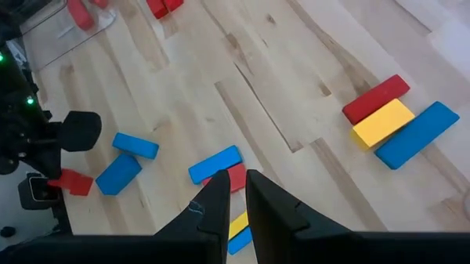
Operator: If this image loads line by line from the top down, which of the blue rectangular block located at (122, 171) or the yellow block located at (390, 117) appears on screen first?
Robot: the yellow block
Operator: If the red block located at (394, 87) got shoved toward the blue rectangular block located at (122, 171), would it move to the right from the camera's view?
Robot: no
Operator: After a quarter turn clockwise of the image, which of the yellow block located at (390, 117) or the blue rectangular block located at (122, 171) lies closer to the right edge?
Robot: the yellow block
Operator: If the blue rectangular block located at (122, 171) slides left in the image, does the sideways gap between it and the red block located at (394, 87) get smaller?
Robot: no
